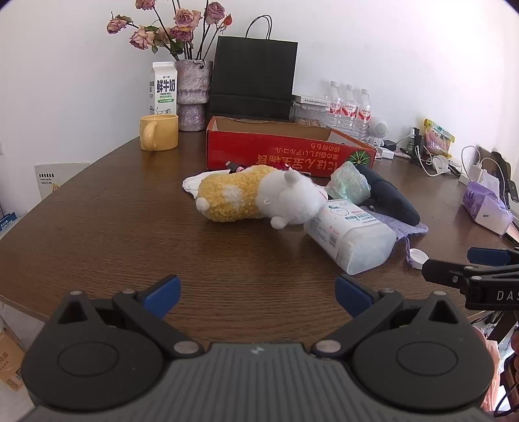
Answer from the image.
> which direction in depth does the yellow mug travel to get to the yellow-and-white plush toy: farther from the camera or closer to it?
closer
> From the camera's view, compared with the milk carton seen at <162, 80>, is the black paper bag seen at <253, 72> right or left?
right
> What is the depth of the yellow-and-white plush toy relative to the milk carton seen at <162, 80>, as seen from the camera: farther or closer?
closer
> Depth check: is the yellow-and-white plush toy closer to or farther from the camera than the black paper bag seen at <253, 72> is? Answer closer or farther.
closer
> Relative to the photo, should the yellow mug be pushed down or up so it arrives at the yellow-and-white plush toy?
down
